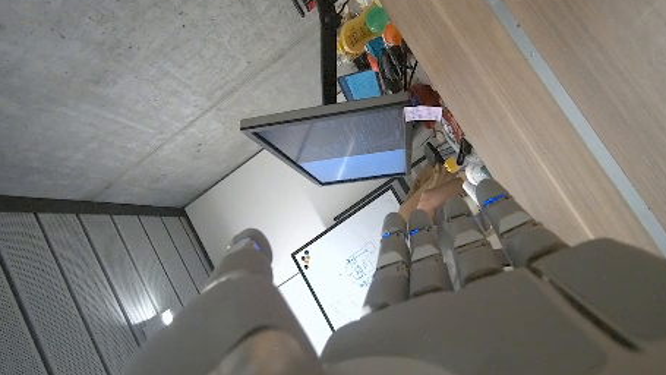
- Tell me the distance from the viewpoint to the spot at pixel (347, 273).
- Roughly 2104 mm from the viewpoint.
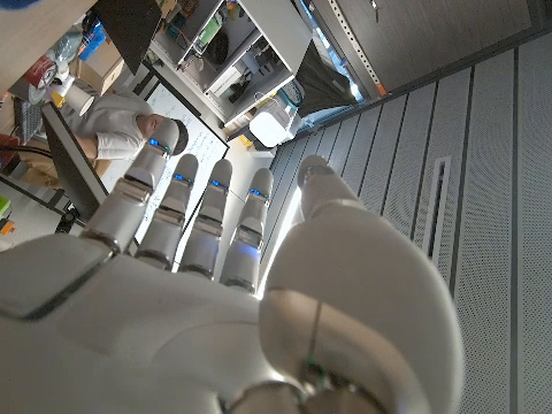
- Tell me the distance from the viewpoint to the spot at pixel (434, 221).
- Roughly 1507 mm from the viewpoint.
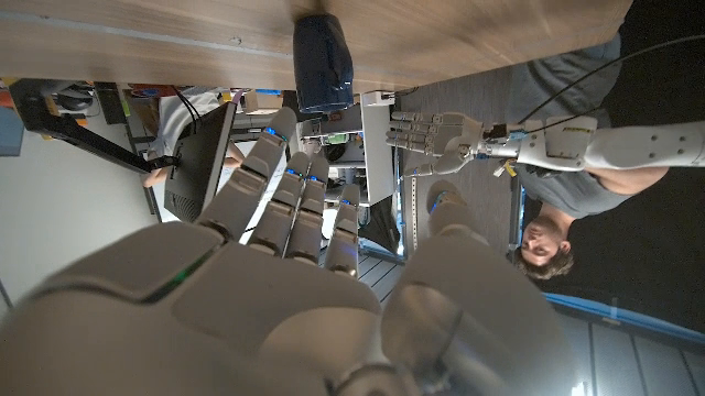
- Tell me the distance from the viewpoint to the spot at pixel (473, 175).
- Roughly 2076 mm from the viewpoint.
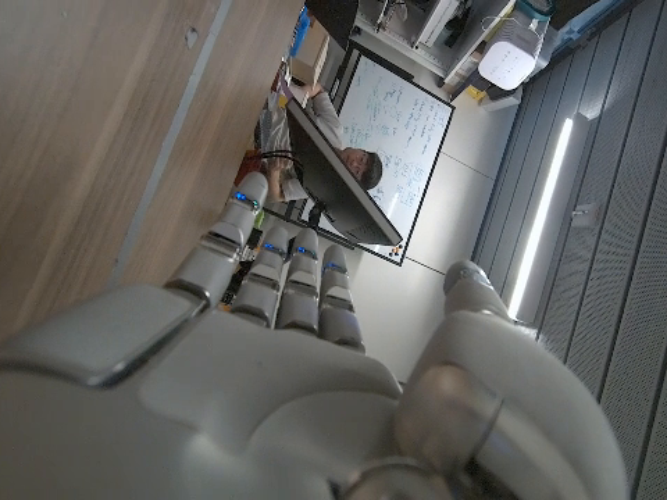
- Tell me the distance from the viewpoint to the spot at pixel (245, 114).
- Roughly 484 mm from the viewpoint.
